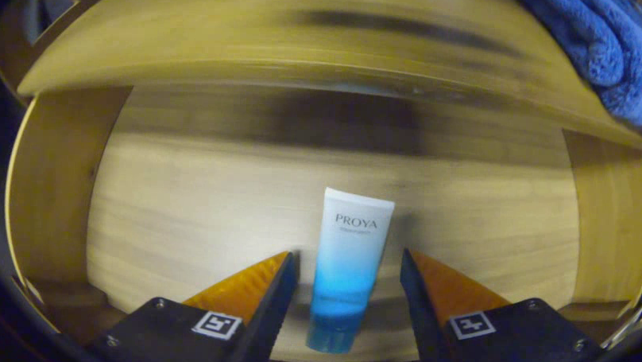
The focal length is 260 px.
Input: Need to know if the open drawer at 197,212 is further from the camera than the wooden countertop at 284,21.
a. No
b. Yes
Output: b
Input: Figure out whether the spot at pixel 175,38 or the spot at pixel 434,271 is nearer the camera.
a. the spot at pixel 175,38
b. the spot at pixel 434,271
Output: a
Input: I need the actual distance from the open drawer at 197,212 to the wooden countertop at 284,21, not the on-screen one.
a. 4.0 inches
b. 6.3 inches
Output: b
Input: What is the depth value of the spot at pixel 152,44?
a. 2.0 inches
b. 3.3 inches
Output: b
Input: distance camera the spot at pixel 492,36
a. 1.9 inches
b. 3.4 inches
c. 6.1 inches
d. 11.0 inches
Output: b
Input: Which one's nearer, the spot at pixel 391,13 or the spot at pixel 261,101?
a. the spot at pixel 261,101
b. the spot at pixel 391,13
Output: b
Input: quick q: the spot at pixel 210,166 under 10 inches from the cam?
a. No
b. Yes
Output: b
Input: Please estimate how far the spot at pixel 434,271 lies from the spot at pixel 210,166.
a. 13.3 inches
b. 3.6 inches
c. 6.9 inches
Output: c
